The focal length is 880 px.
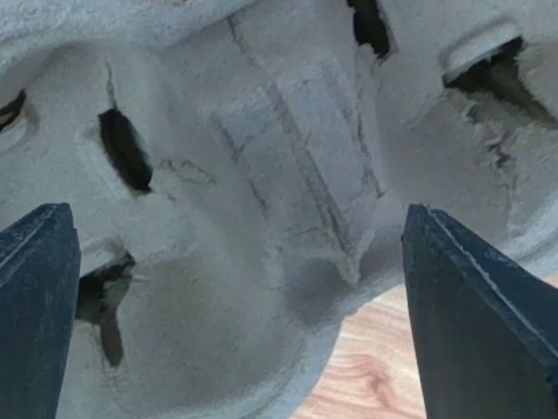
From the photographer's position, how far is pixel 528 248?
0.18m

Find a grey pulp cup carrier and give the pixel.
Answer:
(262, 7)

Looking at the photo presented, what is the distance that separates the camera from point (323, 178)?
6.12 inches

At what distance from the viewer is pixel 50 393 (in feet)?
0.43

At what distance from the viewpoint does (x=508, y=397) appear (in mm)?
93

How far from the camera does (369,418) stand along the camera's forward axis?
270 mm

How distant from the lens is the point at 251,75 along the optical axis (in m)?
0.15
